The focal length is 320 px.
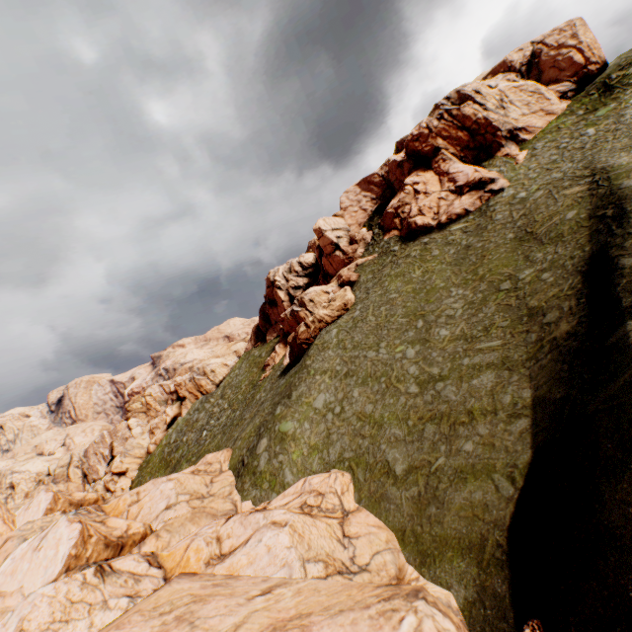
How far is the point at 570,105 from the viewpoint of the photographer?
123 feet

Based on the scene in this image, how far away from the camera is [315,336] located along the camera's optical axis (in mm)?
37000

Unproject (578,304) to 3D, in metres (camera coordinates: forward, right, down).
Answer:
(16.23, 13.47, -0.58)

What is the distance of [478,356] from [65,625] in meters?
23.5

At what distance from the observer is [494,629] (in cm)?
1009

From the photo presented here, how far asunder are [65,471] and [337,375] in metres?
62.8

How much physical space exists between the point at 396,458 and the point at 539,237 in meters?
20.0

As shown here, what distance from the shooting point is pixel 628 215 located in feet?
56.9

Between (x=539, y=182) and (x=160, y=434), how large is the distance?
225ft

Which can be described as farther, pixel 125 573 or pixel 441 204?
pixel 441 204

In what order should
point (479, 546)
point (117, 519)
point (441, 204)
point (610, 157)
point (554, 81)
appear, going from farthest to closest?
point (554, 81) > point (441, 204) > point (610, 157) > point (117, 519) > point (479, 546)

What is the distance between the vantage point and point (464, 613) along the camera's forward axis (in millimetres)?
11234

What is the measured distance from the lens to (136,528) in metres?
18.5

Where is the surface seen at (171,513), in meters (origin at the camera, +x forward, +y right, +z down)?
(23.61, -10.81, 14.79)

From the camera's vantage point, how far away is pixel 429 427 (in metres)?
19.3

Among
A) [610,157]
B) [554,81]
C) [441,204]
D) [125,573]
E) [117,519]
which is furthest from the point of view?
[554,81]

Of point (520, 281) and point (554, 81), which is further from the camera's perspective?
point (554, 81)

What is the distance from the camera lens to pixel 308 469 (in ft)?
76.0

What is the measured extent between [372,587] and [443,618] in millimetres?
2173

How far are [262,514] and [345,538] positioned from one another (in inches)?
180

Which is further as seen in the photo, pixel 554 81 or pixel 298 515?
pixel 554 81

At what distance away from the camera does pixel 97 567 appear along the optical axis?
1420 cm

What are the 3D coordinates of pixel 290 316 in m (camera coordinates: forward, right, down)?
(48.09, -3.83, 0.08)
